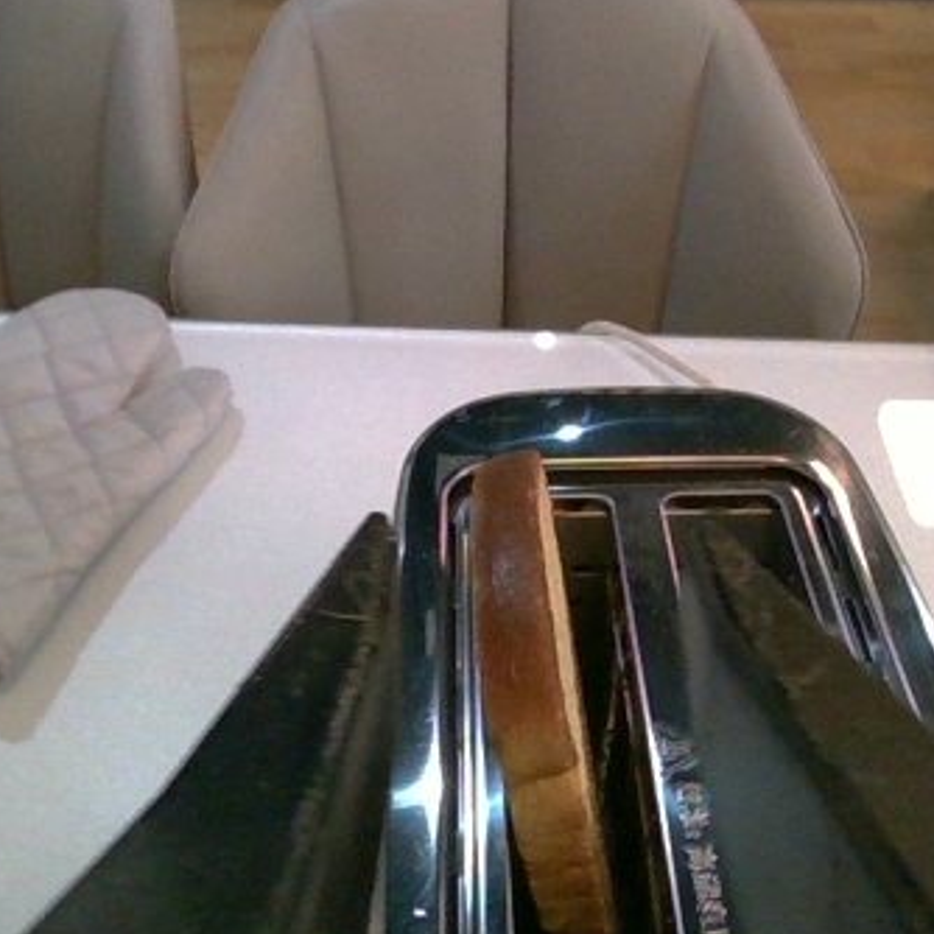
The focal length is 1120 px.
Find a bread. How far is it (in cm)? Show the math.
Pixel: (532, 703)
Endpoints: (488, 721), (580, 706)
Apparent size = √((580 − 488)² + (721 − 706)²) = 93 px
Actual size ≈ 2.2 cm
Depth = focal length × actual size ÷ apparent size = 1120 × 2.2 ÷ 93 = 26.5 cm
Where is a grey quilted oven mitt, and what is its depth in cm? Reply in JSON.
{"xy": [71, 415], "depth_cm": 63.8}
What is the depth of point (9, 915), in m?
0.433
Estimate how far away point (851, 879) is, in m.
0.067
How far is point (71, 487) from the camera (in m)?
0.588
